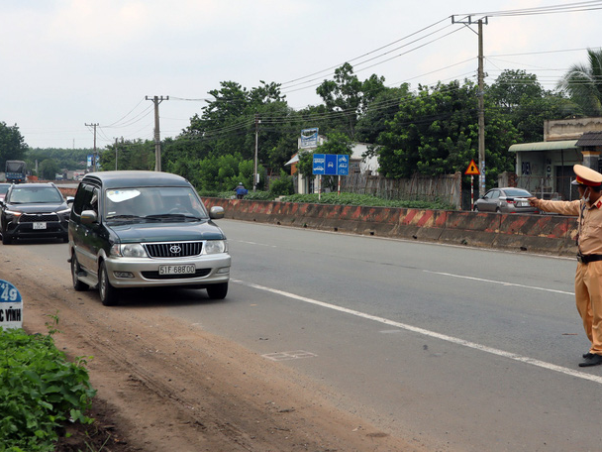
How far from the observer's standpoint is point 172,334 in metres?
8.36

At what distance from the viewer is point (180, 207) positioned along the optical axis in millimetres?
11108

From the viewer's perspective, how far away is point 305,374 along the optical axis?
6.59 meters

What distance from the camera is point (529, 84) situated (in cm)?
7032

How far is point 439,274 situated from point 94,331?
7.04 m

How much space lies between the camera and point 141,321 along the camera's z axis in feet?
30.1

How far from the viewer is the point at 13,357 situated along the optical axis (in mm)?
5146

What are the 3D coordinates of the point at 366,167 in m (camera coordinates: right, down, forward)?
(5.15, -4.61, 58.39)

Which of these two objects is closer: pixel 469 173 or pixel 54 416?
pixel 54 416

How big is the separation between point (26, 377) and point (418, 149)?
39.4 meters

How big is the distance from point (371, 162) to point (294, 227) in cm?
3008

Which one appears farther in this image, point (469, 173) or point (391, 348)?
point (469, 173)

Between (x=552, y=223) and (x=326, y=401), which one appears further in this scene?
(x=552, y=223)

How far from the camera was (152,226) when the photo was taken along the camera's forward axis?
10419 mm

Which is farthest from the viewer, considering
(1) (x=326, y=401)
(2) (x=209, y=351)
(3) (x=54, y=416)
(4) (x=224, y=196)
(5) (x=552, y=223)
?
(4) (x=224, y=196)

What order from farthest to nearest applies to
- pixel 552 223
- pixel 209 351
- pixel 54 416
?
pixel 552 223, pixel 209 351, pixel 54 416

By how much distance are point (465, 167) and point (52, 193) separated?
85.9ft

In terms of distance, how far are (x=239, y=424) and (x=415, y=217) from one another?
58.9ft

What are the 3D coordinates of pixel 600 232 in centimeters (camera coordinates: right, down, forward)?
(277, 6, 685)

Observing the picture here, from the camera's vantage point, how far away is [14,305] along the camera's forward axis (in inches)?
237

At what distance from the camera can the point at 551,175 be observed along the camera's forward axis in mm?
41924

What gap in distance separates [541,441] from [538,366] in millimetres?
2066

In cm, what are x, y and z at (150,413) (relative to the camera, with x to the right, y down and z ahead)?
(-111, 138, 552)
